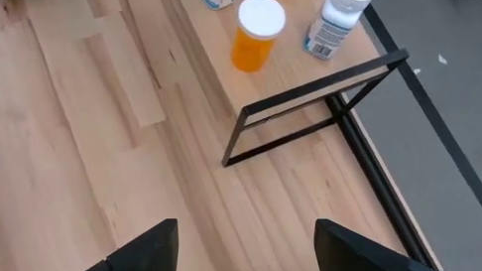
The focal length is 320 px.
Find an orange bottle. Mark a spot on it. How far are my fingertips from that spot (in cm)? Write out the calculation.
Where the fingertips would meet: pixel (250, 230), depth ≈ 10.9 cm
Orange bottle: pixel (260, 13), depth ≈ 29.9 cm
Ahead = object depth − fingertip depth = 29.9 − 10.9 = 19.0 cm
Right of the fingertips ≈ 2.7 cm
Down from the fingertips ≈ -17.0 cm
Distance = √(ahead² + right² + down²) = √(19.0² + 2.7² + (-17.0)²) = 25.6 cm
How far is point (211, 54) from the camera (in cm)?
36.0
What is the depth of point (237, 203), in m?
0.47
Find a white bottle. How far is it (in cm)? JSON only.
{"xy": [342, 10], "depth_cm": 30.8}
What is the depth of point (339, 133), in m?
0.52
